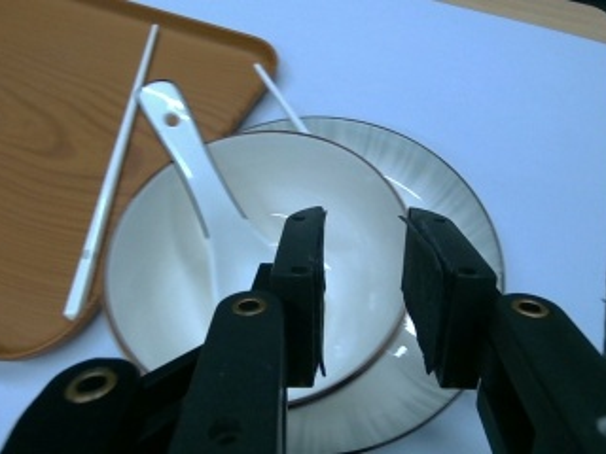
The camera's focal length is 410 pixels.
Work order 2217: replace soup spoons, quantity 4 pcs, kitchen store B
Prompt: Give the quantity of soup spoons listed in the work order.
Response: 4 pcs

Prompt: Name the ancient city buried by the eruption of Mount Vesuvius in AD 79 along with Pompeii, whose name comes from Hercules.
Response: Herculaneum

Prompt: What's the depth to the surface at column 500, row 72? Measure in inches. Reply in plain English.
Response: The surface at column 500, row 72 appears at a camera distance of 12.1 in.

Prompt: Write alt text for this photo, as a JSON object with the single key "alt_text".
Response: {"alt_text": "A black gripper above a white bowl holding a white spoon, with a plate beneath it and a tray to the left."}

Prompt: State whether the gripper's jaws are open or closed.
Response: Open

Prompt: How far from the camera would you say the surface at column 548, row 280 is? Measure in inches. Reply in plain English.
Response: Seen from the camera, the surface at column 548, row 280 lies at a depth of 8.6 in.

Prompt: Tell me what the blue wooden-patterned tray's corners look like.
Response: Rounded, but the tray is brown, not blue.

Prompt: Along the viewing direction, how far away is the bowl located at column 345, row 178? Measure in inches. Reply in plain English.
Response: The bowl located at column 345, row 178 sits 7.1 in from the camera.

